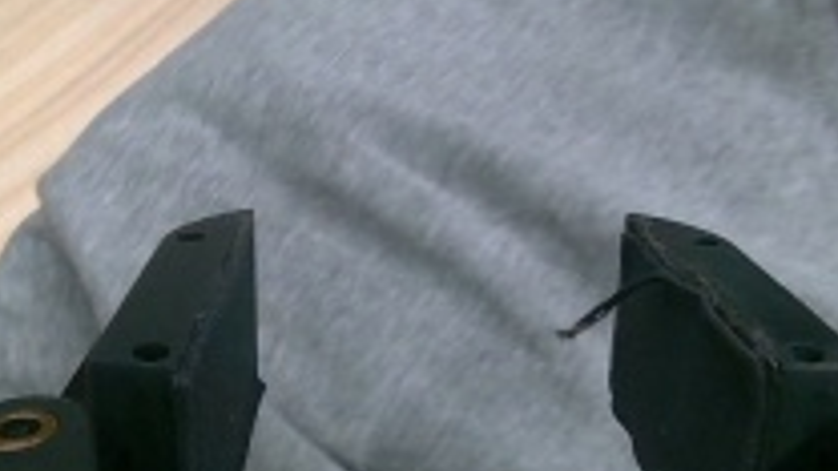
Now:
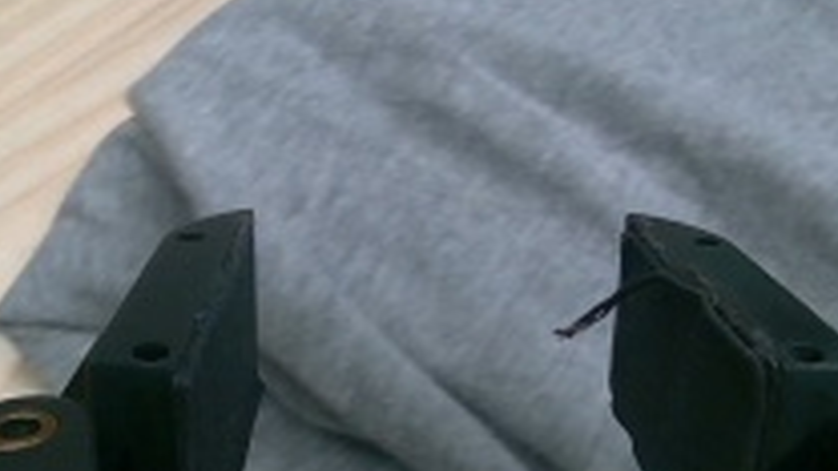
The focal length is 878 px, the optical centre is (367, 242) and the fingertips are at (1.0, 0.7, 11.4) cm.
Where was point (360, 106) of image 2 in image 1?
[258, 185]
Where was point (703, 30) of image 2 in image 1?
[592, 84]
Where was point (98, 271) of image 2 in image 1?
[14, 362]
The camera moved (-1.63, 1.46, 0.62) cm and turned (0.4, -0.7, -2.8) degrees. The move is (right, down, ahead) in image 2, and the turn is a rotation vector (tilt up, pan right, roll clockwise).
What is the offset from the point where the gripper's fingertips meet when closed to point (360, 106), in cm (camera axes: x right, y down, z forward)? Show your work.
In image 1: (258, 185)
Lens distortion: small
With the camera's turn undone = (258, 185) rotated by (-0.4, 0.7, 2.8) degrees = (272, 186)
Disparity in x = 272 − 360 = -88 px
Pixels from centre = 272 − 367 = -95 px
Depth = (focal length × move right − pixels from centre × move ahead) ÷ disparity = (878 × (-1.63) − (-95) × 0.62) ÷ (-88) = (-1431.14 − (-58.9)) ÷ (-88) = -1372.24 ÷ (-88) = 15.6 cm
Right of the camera = (x − centre x) × depth ÷ focal length = (360 − 367) × 15.6 ÷ 878 = -0.1 cm
Down from the camera = (y − centre y) × depth ÷ focal length = (106 − 242) × 15.6 ÷ 878 = -2.4 cm
From the fingertips = (right, down, depth) − fingertips = (-0.1, -2.4, 15.6) − (1.0, 0.7, 11.4) = (-1.1, -3.1, 4.2) cm
Between the fingers? no
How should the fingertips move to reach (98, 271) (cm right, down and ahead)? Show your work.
In image 1: (14, 362)
Lens distortion: small
With the camera's turn undone = (14, 362) rotated by (-0.4, 0.7, 2.8) degrees = (21, 351)
Disparity in y = 351 − 271 = 80 px
Pixels from centre = 351 − 242 = 109 px
Depth = (focal length × move down − pixels from centre × move ahead) ÷ disparity = (878 × 1.46 − 109 × 0.62) ÷ 80 = (1281.88 − 67.58) ÷ 80 = 1214.3 ÷ 80 = 15.2 cm
Right of the camera = (x − centre x) × depth ÷ focal length = (98 − 367) × 15.2 ÷ 878 = -4.7 cm
Down from the camera = (y − centre y) × depth ÷ focal length = (271 − 242) × 15.2 ÷ 878 = 0.5 cm
From the fingertips = (right, down, depth) − fingertips = (-4.7, 0.5, 15.2) − (1.0, 0.7, 11.4) = (-5.7, -0.2, 3.8) cm
Between the fingers? no
